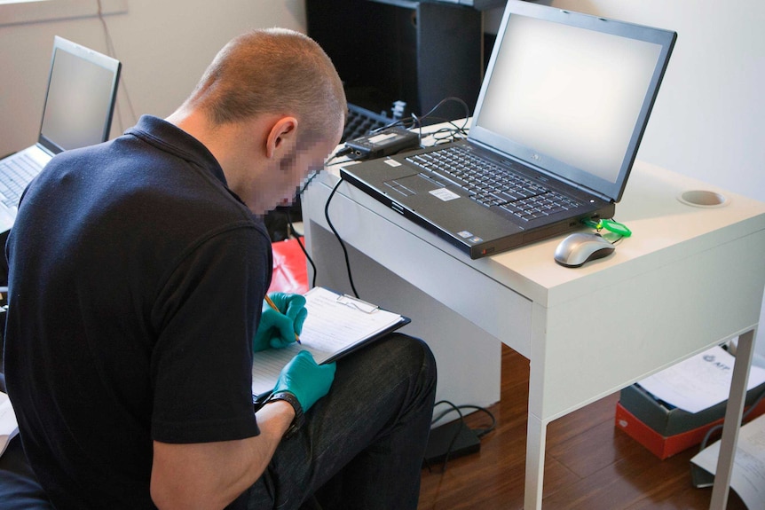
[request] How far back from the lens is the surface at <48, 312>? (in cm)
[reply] About 143.2 centimeters from the camera.
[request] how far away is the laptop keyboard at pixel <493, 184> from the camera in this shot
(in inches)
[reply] Approximately 71.3 inches.
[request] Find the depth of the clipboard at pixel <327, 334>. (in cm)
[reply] It's roughly 183.3 centimeters from the lens.
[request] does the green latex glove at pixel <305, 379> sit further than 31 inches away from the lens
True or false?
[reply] True.
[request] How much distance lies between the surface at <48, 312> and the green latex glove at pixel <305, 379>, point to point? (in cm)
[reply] Best guess: 40.3 centimeters.
